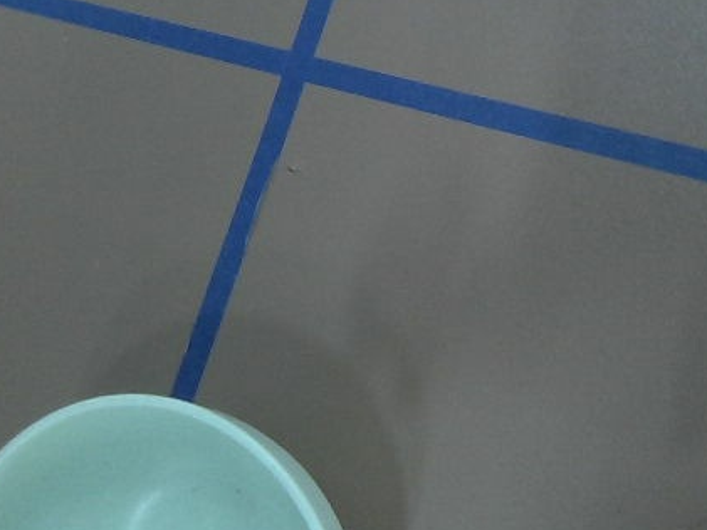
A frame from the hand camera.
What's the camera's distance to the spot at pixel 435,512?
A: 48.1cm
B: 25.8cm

B: 25.8cm

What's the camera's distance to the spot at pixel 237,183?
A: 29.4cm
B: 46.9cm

A: 29.4cm

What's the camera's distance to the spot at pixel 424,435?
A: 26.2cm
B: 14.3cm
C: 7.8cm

A: 26.2cm

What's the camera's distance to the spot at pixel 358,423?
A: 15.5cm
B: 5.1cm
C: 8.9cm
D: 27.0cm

D: 27.0cm

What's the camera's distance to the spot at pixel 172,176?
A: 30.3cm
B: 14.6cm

A: 30.3cm

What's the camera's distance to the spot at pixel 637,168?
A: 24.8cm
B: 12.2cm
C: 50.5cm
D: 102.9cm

A: 24.8cm

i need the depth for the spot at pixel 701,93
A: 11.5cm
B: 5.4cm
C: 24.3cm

C: 24.3cm

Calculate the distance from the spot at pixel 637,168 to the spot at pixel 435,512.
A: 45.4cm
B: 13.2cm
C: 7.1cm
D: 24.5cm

B: 13.2cm

